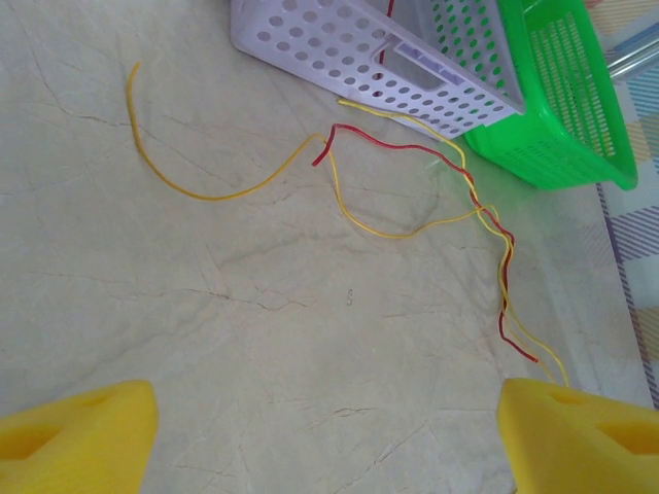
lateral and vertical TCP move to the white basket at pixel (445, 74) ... 3.5 in to the right, then 2.3 in up
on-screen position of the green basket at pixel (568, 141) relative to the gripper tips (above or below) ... above
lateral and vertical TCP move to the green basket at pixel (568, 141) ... 8.8 in to the right, then 0.0 in up
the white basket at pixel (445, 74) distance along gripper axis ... 9.8 in
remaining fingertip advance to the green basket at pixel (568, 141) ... 11.8 in
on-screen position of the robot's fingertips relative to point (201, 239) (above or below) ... below
